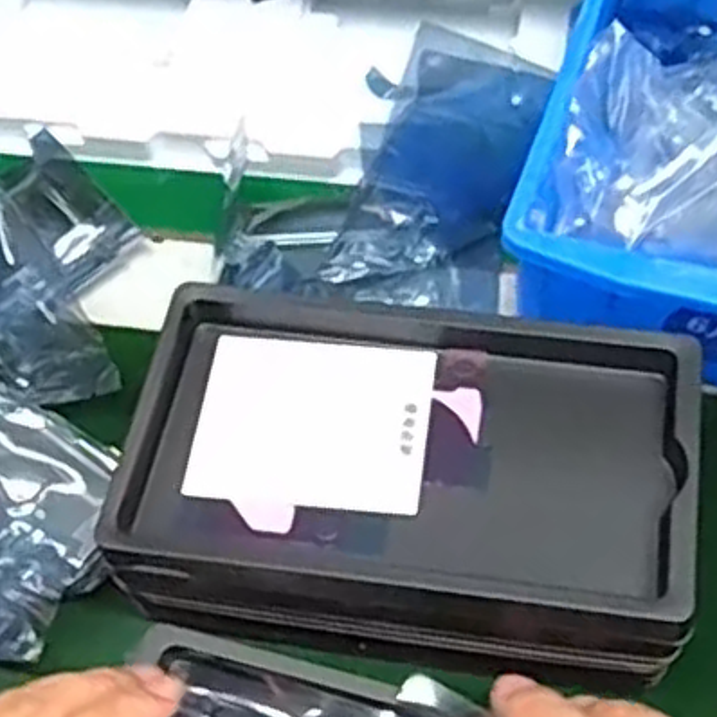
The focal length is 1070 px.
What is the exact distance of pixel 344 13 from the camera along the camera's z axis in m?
0.479

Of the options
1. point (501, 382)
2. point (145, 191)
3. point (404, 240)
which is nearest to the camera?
point (501, 382)

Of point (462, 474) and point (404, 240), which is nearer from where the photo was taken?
point (462, 474)

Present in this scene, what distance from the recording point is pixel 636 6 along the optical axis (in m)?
0.461

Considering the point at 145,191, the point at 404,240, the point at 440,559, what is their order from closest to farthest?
the point at 440,559
the point at 404,240
the point at 145,191

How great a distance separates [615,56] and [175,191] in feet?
0.605

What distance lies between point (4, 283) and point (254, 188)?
10.1 centimetres

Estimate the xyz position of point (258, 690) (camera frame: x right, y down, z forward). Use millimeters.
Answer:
(-29, 97, 305)

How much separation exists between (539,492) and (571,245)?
8.0 cm

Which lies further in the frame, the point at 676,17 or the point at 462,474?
the point at 676,17

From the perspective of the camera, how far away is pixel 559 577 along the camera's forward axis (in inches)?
11.17

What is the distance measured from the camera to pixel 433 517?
0.296 meters

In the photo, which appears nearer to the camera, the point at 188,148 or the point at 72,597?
the point at 72,597

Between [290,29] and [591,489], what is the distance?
26.7cm

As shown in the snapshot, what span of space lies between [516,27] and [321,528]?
0.838 feet

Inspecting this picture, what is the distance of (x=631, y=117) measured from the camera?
36.8cm

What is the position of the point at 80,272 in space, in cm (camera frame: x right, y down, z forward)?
(-10.2, -3.1, 40.5)

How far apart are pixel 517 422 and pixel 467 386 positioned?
1.9cm

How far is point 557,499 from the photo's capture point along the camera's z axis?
299 millimetres

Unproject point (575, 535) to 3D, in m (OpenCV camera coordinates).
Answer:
(0.060, 0.049, 0.293)

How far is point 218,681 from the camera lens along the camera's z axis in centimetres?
30.7

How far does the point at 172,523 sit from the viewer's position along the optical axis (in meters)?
0.299

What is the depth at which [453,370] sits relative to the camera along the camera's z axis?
0.324 meters
